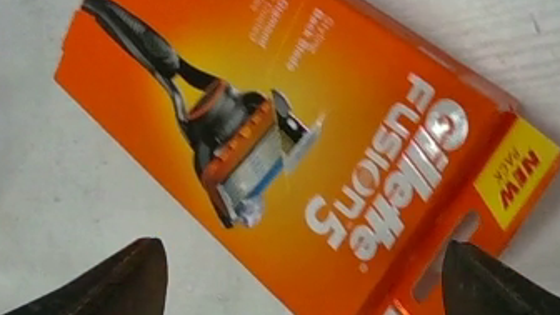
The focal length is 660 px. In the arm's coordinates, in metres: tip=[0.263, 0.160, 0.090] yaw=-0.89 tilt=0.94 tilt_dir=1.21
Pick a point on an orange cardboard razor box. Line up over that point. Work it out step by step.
Orange cardboard razor box: at (325, 139)
Where the gripper would land: (410, 208)
Offset right in the image ≈ -0.031 m
Offset up in the image ≈ 0.020 m
Image right, in the arm's axes = (cos(yaw), sin(yaw)) = (cos(-0.89), sin(-0.89)) = (0.629, -0.777)
Image up, in the arm's axes = (-sin(yaw), cos(yaw)) = (0.777, 0.629)
Move = offset right · image right + offset up · image up = -0.031 · (0.629, -0.777) + 0.020 · (0.777, 0.629) = (-0.004, 0.037) m
New position = tip + move = (0.263, 0.160) + (-0.004, 0.037) = (0.259, 0.197) m
Distance to move = √((-0.004)² + 0.037²) = 0.037 m
Lined up to begin with (within 0.02 m)? 0.037 ≥ 0.02, so no
